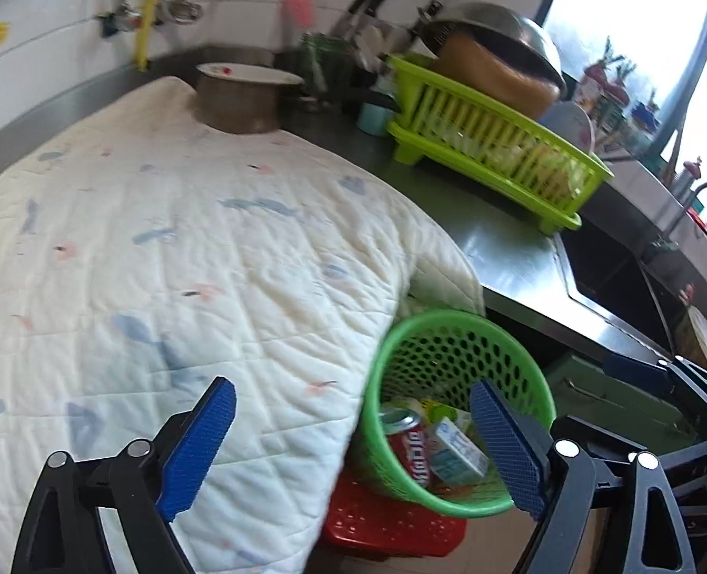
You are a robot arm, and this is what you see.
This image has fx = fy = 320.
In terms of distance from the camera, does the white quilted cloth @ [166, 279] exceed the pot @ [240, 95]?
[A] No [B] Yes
[A] No

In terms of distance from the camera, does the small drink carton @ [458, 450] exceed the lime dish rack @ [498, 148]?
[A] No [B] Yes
[A] No

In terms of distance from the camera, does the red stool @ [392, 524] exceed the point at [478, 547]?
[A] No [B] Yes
[A] No

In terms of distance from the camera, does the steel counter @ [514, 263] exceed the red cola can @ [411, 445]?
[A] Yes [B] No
[A] Yes

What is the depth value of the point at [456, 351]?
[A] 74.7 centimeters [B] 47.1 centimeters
[B] 47.1 centimeters

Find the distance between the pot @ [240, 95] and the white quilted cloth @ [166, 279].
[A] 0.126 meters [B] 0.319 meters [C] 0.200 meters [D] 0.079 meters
[B] 0.319 meters

